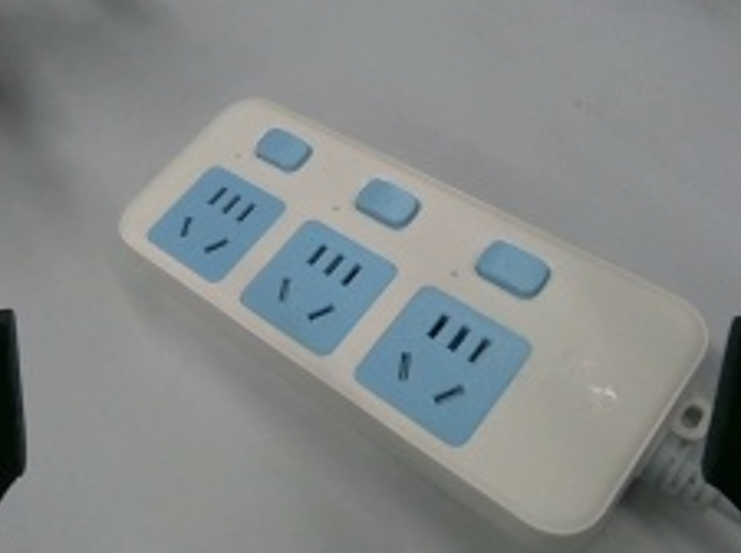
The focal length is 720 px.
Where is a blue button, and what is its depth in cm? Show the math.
Position in the image: (508, 268)
Edges: (482, 254), (544, 285)
Size in the image = √((544 − 482)² + (285 − 254)²) = 69 px
Actual size ≈ 1.8 cm
Distance from the camera = focal length × actual size ÷ size in the image = 720 × 1.8 ÷ 69 = 18.8 cm
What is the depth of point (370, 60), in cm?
28.9
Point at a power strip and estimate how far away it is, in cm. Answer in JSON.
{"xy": [505, 353], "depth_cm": 18.1}
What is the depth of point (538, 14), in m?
0.280
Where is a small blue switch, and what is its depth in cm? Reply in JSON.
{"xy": [281, 149], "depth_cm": 23.2}
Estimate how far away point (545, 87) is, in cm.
26.0
